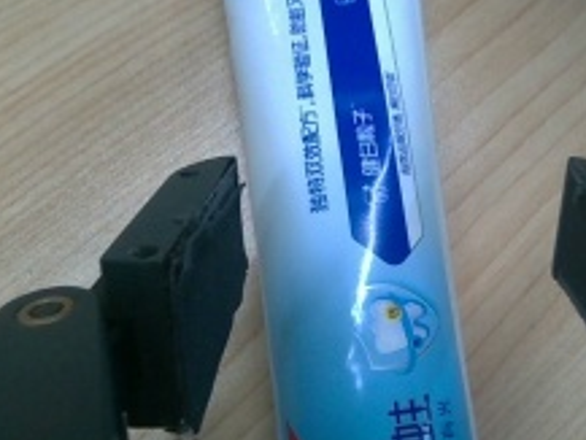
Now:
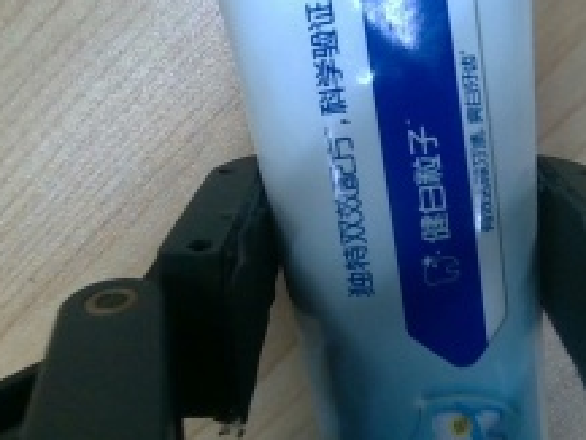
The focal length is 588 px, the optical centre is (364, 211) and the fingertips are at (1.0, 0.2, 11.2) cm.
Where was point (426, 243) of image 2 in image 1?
[365, 176]
